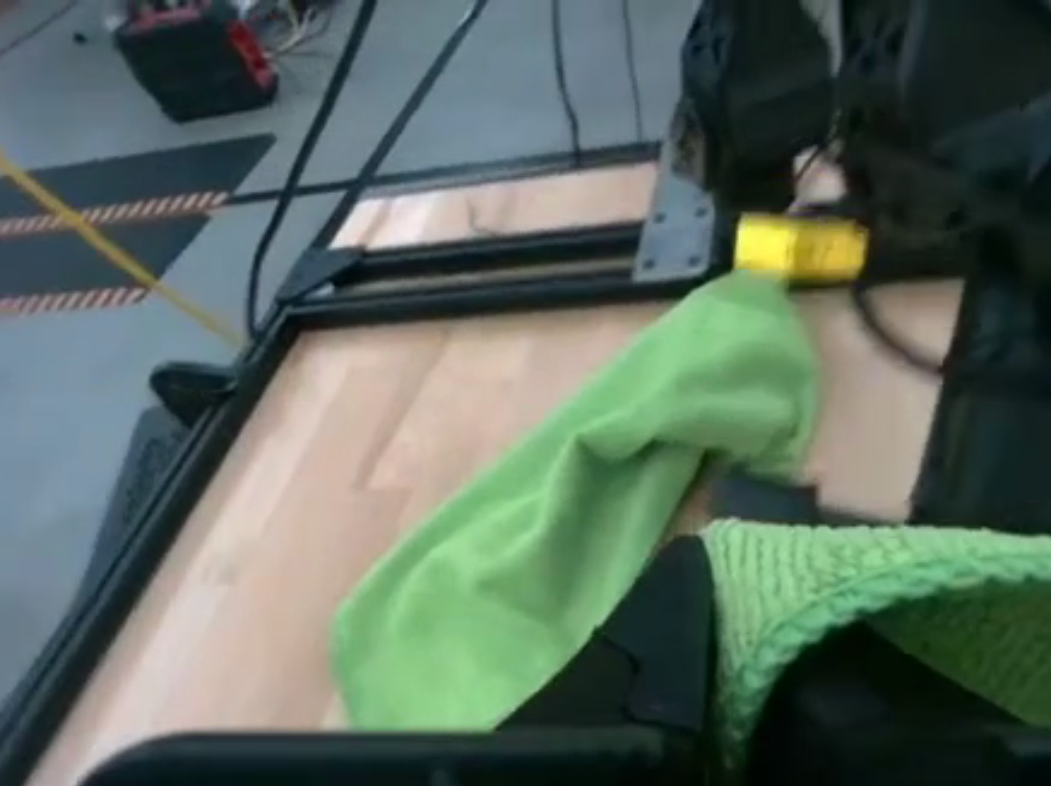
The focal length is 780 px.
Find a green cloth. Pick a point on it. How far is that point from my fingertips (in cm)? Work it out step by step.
Where the fingertips would meet: at (713, 575), depth: about 11.0 cm
Green cloth: at (472, 614), depth: about 38.8 cm
Ahead = object depth - fingertip depth = 38.8 - 11.0 = 27.8 cm
Right of the fingertips: about -9.4 cm
Down from the fingertips: about 6.8 cm
Total distance = sqrt(ahead^2 + right^2 + down^2) = sqrt(27.8^2 + (-9.4)^2 + 6.8^2) = 30.1 cm
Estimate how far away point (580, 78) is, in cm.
281.8
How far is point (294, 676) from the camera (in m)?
0.406
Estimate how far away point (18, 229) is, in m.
2.983
